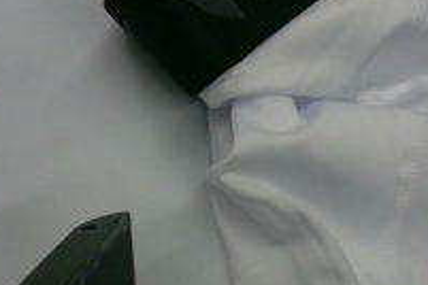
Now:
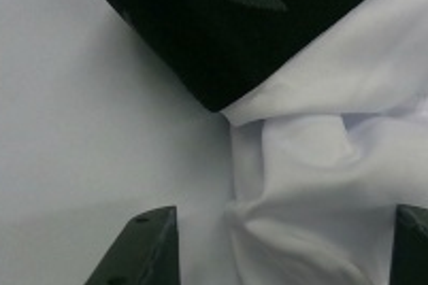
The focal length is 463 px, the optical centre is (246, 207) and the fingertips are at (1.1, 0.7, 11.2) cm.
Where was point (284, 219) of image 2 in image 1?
[250, 174]
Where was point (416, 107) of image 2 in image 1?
[357, 98]
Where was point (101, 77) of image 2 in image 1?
[103, 77]
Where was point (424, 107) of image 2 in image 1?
[364, 99]
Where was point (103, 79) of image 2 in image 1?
[105, 79]
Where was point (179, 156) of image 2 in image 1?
[165, 139]
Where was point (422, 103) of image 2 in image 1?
[362, 95]
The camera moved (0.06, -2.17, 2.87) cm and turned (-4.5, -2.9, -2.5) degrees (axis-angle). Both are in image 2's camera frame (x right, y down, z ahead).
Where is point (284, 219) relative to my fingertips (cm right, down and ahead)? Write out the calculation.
Match in image 1: (250, 174)
Lens distortion: small
Without the rotation = (250, 174) rotated by (4.5, 2.9, 2.5) degrees = (276, 138)
Shift in y = 138 − 219 = -81 px
Pixels from centre = 138 − 207 = -69 px
Depth = (focal length × move down − pixels from centre × move ahead) ÷ shift = (463 × (-2.17) − (-69) × 2.87) ÷ (-81) = (-1004.71 − (-198.03)) ÷ (-81) = -806.68 ÷ (-81) = 10.0 cm
Right of the camera = (x − centre x) × depth ÷ focal length = (284 − 246) × 10.0 ÷ 463 = 0.8 cm
Down from the camera = (y − centre y) × depth ÷ focal length = (219 − 207) × 10.0 ÷ 463 = 0.3 cm
From the fingertips = (right, down, depth) − fingertips = (0.8, 0.3, 10.0) − (1.1, 0.7, 11.2) = (-0.3, -0.4, -1.2) cm
Between the fingers? yes
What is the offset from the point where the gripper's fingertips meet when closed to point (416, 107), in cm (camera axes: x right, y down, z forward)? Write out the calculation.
Match in image 1: (357, 98)
Lens distortion: small
Without the rotation = (357, 98) rotated by (4.5, 2.9, 2.5) degrees = (390, 63)
Shift in y = 63 − 107 = -44 px
Pixels from centre = 63 − 207 = -144 px
Depth = (focal length × move down − pixels from centre × move ahead) ÷ shift = (463 × (-2.17) − (-144) × 2.87) ÷ (-44) = (-1004.71 − (-413.28)) ÷ (-44) = -591.43 ÷ (-44) = 13.4 cm
Right of the camera = (x − centre x) × depth ÷ focal length = (416 − 246) × 13.4 ÷ 463 = 4.9 cm
Down from the camera = (y − centre y) × depth ÷ focal length = (107 − 207) × 13.4 ÷ 463 = -2.9 cm
From the fingertips = (right, down, depth) − fingertips = (4.9, -2.9, 13.4) − (1.1, 0.7, 11.2) = (3.8, -3.6, 2.2) cm
Between the fingers? no
